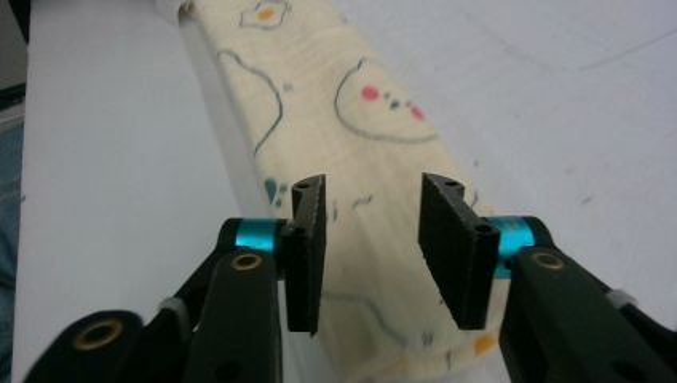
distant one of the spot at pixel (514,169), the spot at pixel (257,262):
spot at pixel (514,169)
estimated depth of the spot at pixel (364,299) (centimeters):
9.5
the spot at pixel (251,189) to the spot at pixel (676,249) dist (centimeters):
16.4
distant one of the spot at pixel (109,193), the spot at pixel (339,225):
spot at pixel (109,193)
